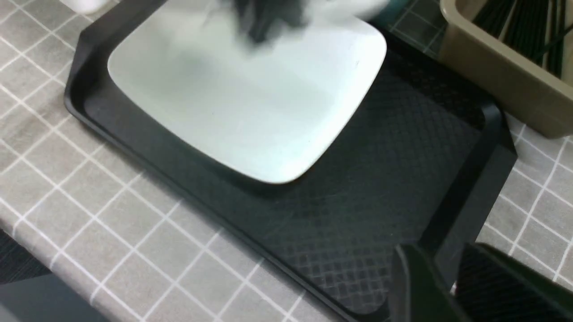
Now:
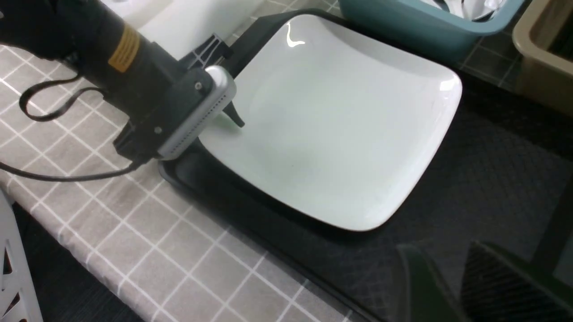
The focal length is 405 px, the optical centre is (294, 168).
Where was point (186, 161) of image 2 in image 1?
[97, 96]
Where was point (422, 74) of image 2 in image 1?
[354, 32]
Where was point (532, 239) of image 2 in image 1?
[435, 199]
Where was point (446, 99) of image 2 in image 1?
[371, 60]
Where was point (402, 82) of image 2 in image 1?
[333, 37]
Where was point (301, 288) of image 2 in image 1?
[215, 235]
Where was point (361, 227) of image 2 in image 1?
[278, 180]
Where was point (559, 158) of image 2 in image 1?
[467, 126]
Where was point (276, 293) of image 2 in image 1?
[189, 240]
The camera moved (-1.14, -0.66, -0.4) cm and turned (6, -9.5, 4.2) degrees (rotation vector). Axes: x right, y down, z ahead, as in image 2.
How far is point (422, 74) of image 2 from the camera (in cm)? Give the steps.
Match in image 1: (354, 32)
Lens distortion: small
With the camera's turn undone = (354, 32) rotated by (-6, 9.5, -4.2) degrees = (413, 67)
Disparity in x = 413 - 422 = -9 px, too small to triangulate
Depth by eye ≈ 47.0 cm
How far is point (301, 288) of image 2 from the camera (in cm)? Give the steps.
Match in image 1: (215, 235)
Lens distortion: small
With the camera's turn undone = (215, 235) rotated by (-6, 9.5, -4.2) degrees = (289, 281)
Disparity in x = 289 - 301 = -12 px
Pixels from centre = 289 - 294 = -5 px
Depth = (focal length × move right - pixels from centre × move ahead) / disparity = (405 × (-1.14) - (-5) × (-0.4)) / (-12) = (-461.7 - 2) / (-12) = -463.7 / (-12) = 38.6 cm
